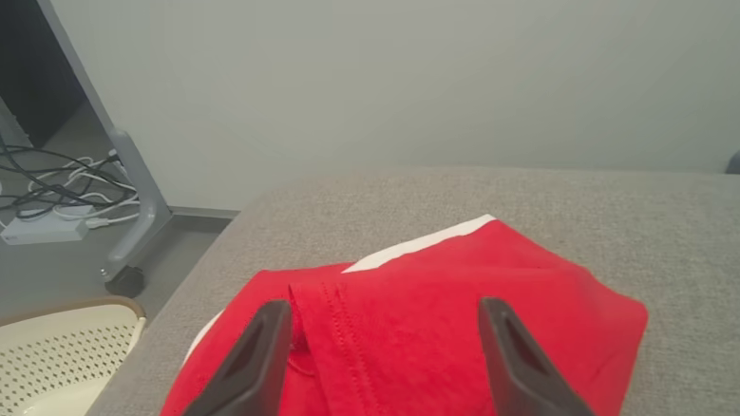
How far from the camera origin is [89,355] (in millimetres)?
677

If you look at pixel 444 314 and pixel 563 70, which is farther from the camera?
pixel 563 70

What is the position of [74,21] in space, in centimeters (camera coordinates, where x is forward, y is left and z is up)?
(73.9, 43.3, 27.2)

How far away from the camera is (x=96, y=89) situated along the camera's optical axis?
2.648ft

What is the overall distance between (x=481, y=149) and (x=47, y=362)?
700 millimetres

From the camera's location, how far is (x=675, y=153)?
1.896 feet

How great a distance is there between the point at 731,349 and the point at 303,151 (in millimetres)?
639

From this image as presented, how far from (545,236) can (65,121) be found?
174.2 cm

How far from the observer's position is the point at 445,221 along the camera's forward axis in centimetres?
31.4

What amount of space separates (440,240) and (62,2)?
742mm

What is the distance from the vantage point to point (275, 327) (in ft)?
0.30

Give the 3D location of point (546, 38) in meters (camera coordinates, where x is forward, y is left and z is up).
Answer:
(0.554, -0.201, 0.192)

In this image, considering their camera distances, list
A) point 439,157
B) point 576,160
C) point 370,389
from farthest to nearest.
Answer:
point 439,157 → point 576,160 → point 370,389

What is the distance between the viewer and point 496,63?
58.7 cm

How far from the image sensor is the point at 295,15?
0.63 m

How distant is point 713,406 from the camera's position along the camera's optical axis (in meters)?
0.17

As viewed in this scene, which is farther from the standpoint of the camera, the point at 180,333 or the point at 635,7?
the point at 635,7

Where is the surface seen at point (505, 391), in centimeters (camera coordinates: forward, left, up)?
(7.8, -2.4, -3.2)

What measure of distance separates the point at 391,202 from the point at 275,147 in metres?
0.46

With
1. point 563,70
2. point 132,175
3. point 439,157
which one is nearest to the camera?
point 563,70

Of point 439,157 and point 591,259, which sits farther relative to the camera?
point 439,157

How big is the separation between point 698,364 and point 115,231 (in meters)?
1.08

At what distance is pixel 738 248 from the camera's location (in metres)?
0.25
